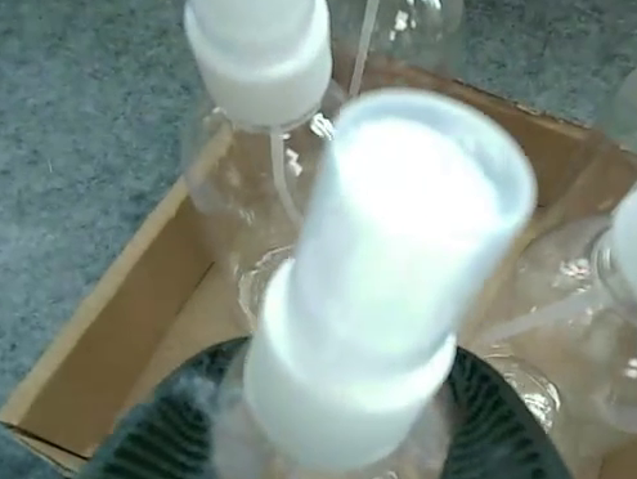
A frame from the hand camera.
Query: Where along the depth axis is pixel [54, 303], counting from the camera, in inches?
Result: 7.9 in
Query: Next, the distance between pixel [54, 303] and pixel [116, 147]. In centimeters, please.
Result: 6.6 cm
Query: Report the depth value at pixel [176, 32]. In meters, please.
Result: 0.261 m
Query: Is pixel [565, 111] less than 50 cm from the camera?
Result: yes
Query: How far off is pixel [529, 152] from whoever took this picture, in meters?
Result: 0.195 m
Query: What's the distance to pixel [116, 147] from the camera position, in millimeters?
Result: 231 mm
